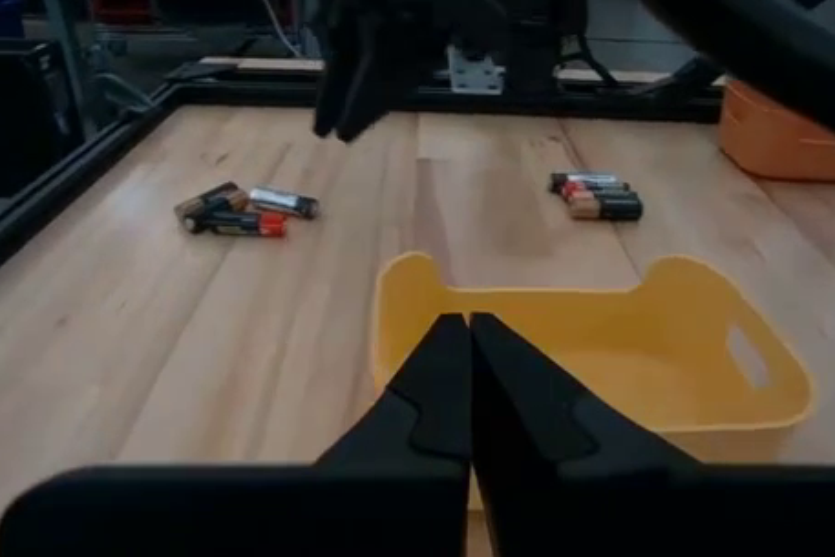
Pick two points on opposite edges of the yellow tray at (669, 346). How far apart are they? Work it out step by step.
Actual span ≈ 16.1 cm
Opposite edges: (377, 293), (810, 382)
Apparent span = √((810 - 377)² + (382 - 293)²) = 442 px
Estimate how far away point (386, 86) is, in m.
0.367
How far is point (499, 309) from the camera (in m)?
0.280
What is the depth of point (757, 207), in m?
0.448
